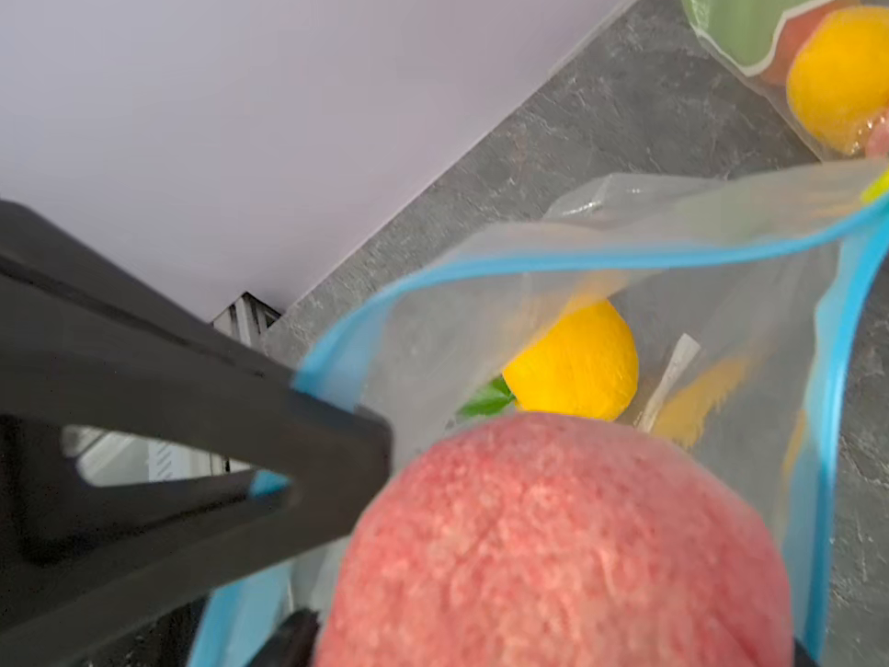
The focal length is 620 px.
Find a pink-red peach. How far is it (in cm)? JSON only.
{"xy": [551, 603], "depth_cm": 7.0}
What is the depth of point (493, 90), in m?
0.587
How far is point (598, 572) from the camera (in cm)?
7.1
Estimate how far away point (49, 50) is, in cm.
44.6
